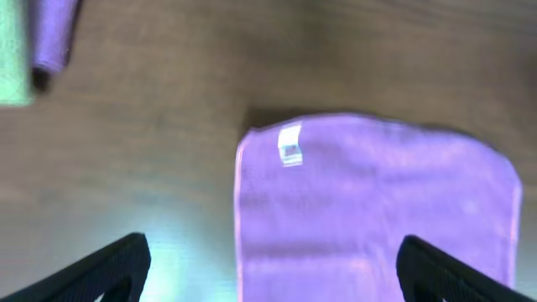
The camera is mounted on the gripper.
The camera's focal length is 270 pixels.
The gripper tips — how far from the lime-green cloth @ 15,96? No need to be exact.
24 cm
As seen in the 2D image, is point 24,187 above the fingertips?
Yes
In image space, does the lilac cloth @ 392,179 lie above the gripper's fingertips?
Yes
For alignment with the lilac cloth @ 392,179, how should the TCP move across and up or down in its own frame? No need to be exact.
Right 12 cm and down 8 cm
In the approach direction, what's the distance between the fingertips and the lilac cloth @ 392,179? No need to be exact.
17 cm
